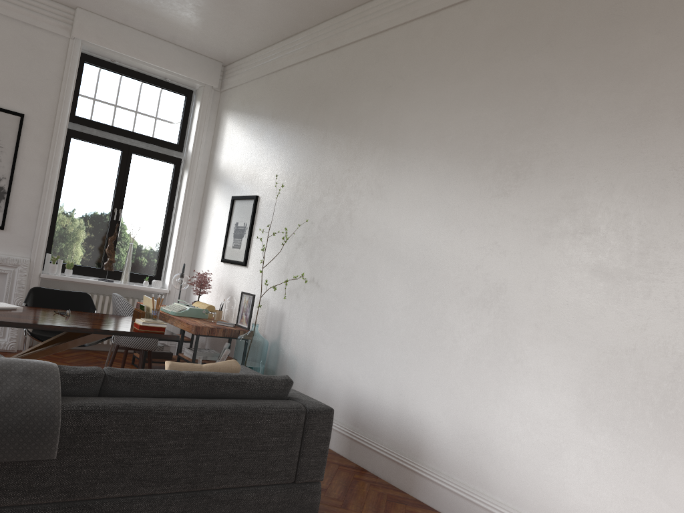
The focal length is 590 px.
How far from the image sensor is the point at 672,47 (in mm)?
3173

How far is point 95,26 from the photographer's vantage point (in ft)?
22.6

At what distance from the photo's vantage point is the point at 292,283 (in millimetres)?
5876

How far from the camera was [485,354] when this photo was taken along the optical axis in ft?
12.7

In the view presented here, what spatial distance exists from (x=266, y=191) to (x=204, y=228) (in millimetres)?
1582

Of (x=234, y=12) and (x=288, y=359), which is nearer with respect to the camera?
(x=288, y=359)

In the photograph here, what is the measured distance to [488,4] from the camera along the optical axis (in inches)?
169

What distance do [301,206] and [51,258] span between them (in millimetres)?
3427

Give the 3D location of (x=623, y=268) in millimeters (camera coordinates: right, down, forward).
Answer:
(1526, -3, 3211)

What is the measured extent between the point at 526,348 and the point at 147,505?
2304 millimetres

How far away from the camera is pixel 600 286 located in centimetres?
330

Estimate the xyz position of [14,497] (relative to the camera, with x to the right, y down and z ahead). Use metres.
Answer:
(-1.42, 0.99, 2.57)

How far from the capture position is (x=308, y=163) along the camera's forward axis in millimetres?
5955

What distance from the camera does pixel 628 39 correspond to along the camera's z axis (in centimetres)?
338

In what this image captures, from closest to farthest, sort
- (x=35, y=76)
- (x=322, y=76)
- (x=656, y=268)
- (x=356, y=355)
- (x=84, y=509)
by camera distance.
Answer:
(x=84, y=509) → (x=656, y=268) → (x=356, y=355) → (x=322, y=76) → (x=35, y=76)

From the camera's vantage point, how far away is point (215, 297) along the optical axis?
7.23 metres

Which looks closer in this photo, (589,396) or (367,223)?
(589,396)

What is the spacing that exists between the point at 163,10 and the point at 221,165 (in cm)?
195

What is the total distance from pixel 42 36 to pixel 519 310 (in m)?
6.15

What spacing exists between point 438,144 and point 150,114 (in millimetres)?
4746

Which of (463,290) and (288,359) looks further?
(288,359)

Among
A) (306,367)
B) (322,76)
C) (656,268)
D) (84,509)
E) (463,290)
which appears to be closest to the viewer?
(84,509)

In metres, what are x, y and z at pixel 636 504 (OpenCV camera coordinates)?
(1.48, 1.18, 2.98)
